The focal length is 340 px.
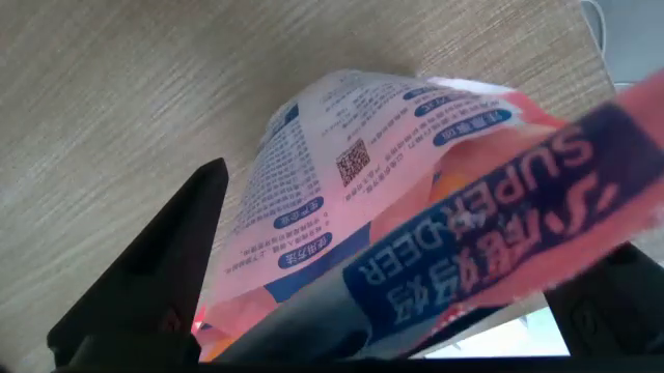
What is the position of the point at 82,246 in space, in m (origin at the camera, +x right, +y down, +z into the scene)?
(-0.187, 0.047, 0.251)

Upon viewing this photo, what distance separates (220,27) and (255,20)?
2.1 cm

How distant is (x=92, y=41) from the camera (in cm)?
19.9

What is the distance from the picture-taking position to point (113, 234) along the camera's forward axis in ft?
0.80

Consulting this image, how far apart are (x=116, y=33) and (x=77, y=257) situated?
170 mm

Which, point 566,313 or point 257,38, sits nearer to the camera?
point 566,313

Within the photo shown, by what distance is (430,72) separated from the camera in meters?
0.18

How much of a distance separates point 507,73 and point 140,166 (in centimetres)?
22.9

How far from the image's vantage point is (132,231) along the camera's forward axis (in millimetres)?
241

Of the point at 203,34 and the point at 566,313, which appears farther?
the point at 203,34

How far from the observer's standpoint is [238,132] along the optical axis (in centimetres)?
20.7

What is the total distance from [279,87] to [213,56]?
0.04 m

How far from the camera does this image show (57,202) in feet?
0.79

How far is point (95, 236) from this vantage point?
0.808 ft

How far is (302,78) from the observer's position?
0.19 metres

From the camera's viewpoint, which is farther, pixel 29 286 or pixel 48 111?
pixel 29 286

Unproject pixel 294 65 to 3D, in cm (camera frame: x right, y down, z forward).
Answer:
(-2.2, -6.6, 19.0)
